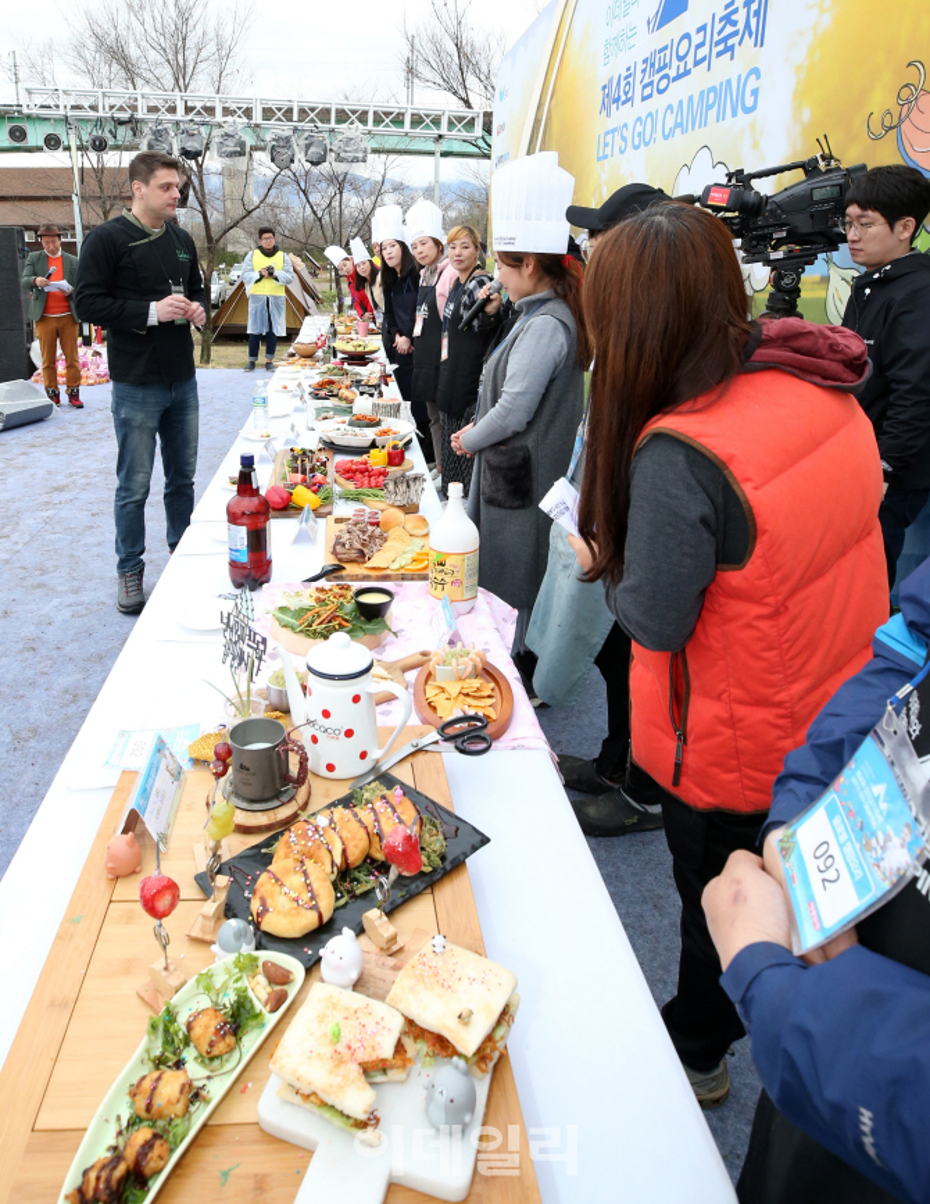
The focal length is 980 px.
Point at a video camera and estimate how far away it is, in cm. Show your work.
Pixel: (786, 220)
Edges: (755, 263), (832, 152)
Size in the image = √((832 - 755)² + (263 - 152)²) = 135 px
Physical size ≈ 30.0 cm
Depth = focal length × physical size / size in the image = 980 × 30.0 / 135 = 217.8 cm
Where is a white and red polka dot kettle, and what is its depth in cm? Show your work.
Pixel: (344, 708)
Edges: (342, 632), (347, 776)
Size in the image = √((347 - 342)² + (776 - 632)²) = 144 px
Physical size ≈ 17.0 cm
Depth = focal length × physical size / size in the image = 980 × 17.0 / 144 = 115.7 cm
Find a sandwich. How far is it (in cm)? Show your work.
Pixel: (342, 1057)
Edges: (340, 988), (342, 1128)
Size in the image = √((342 - 340)² + (1128 - 988)²) = 140 px
Physical size ≈ 11.8 cm
Depth = focal length × physical size / size in the image = 980 × 11.8 / 140 = 82.6 cm
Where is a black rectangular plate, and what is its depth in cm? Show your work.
Pixel: (358, 904)
Edges: (228, 915), (480, 832)
Size in the image = √((480 - 228)² + (915 - 832)²) = 265 px
Physical size ≈ 27.5 cm
Depth = focal length × physical size / size in the image = 980 × 27.5 / 265 = 101.7 cm
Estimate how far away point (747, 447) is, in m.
1.063
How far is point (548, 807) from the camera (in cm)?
123.6
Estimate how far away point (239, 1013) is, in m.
0.873
